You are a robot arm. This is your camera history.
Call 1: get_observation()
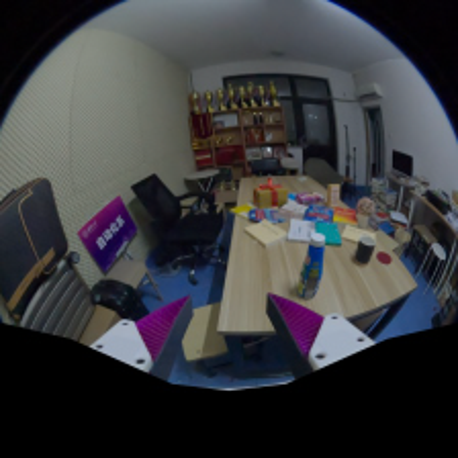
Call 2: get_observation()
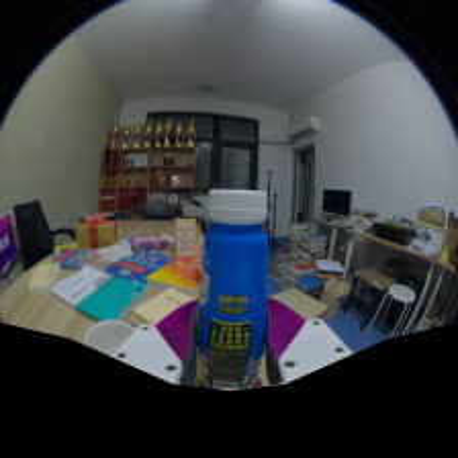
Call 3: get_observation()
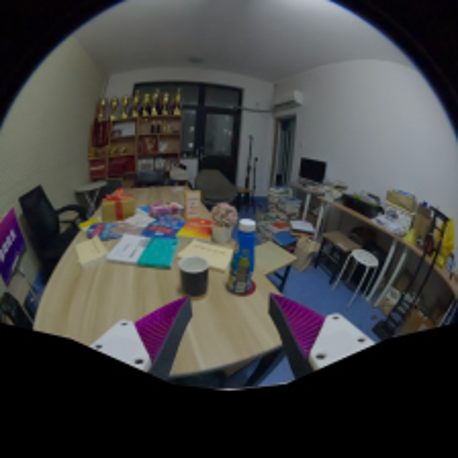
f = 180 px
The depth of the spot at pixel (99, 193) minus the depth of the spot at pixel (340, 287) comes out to 0.545 metres.
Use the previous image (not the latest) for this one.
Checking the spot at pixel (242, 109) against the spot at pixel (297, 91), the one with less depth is the spot at pixel (297, 91).
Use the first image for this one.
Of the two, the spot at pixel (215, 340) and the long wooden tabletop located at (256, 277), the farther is the spot at pixel (215, 340).
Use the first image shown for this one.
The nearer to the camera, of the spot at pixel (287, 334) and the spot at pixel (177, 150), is the spot at pixel (287, 334).
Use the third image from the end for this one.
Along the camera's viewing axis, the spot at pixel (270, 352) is 0.947 metres out.
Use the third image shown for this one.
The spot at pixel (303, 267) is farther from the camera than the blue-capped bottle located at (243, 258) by 1.509 metres.
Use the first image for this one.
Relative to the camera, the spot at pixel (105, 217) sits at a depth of 1.238 metres.
